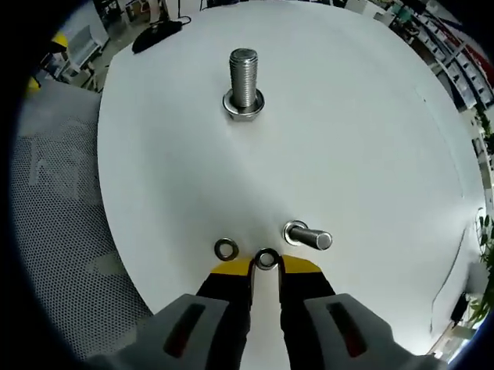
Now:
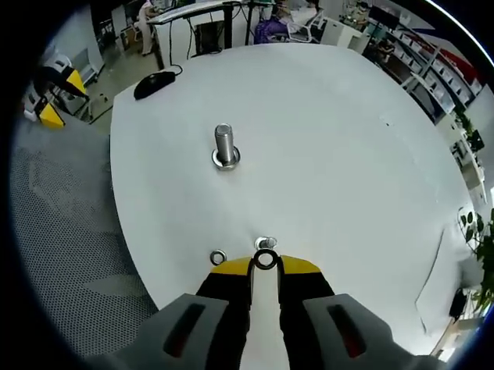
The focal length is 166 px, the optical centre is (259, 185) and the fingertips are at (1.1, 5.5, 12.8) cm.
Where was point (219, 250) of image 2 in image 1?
[227, 238]
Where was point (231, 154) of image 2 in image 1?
[252, 97]
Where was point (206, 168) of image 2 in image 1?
[216, 115]
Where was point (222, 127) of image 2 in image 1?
[242, 51]
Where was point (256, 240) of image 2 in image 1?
[284, 224]
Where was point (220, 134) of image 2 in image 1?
[238, 60]
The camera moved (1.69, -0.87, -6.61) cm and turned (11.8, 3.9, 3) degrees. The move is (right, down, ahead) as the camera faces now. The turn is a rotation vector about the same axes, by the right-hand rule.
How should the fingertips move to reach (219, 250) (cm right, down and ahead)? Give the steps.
Same point in image 1: (227, 238)
Lens distortion: too large to triangulate
Depth by eye ~ 18.1 cm
Right of the camera ~ -4.7 cm
Down from the camera ~ 7.7 cm
From the fingertips = (right, down, depth) - fingertips = (-4.7, 7.7, 18.1) - (1.1, 5.5, 12.8) = (-5.8, 2.2, 5.3) cm
Between the fingers? no
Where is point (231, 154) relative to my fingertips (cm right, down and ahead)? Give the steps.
Same point in image 1: (252, 97)
Lens distortion: too large to triangulate
Depth by eye ~ 20.3 cm
Right of the camera = (x - centre x) * depth / focal length = (231 - 259) * 20.3 / 166 = -3.4 cm
Down from the camera = (y - centre y) * depth / focal length = (154 - 185) * 20.3 / 166 = -3.8 cm
From the fingertips = (right, down, depth) - fingertips = (-3.4, -3.8, 20.3) - (1.1, 5.5, 12.8) = (-4.5, -9.3, 7.5) cm
Between the fingers? no
